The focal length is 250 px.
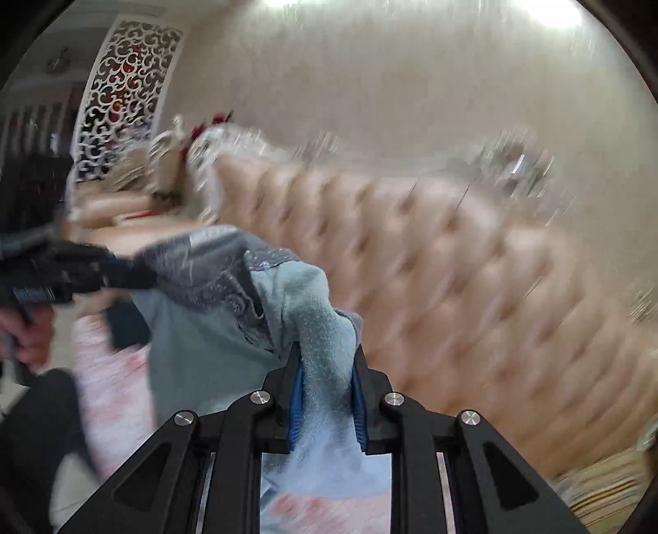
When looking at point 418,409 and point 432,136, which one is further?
point 432,136

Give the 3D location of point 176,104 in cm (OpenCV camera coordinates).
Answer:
(-116.2, -140.2, 135.3)

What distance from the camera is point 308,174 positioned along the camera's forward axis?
0.783 m

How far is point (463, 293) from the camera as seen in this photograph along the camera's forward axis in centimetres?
50.7

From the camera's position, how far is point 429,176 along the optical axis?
62.9cm

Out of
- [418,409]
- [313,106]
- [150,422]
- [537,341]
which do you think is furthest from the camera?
[313,106]

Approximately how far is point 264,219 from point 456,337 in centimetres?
65.7

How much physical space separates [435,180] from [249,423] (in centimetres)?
70.1

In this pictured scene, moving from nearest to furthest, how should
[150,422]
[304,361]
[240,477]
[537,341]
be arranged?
[240,477] < [304,361] < [150,422] < [537,341]

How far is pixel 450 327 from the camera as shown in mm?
523

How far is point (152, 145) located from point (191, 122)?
14.97 inches

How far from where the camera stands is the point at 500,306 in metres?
0.458

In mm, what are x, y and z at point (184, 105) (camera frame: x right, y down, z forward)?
(-1038, -1309, 1304)

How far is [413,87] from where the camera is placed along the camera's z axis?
0.649 meters

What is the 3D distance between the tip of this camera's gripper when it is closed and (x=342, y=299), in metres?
0.543

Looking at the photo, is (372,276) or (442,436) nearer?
(442,436)

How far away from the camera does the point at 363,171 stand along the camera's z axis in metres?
0.745

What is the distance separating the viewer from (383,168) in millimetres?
730

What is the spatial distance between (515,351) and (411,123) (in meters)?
0.752

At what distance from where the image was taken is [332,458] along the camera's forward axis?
95 mm

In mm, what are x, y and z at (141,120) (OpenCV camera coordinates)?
(-1647, -1456, 1464)

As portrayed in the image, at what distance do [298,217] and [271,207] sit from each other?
116mm

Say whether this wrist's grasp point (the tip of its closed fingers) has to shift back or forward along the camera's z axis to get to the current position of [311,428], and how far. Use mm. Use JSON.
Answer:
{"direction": "back", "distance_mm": 38}

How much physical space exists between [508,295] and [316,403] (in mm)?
541

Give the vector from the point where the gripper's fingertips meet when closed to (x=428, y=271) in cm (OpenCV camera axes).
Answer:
(23.9, -6.3, 42.4)

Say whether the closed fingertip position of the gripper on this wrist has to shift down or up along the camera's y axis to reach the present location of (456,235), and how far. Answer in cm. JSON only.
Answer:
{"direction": "up", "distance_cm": 14.5}

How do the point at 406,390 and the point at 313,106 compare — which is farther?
the point at 313,106
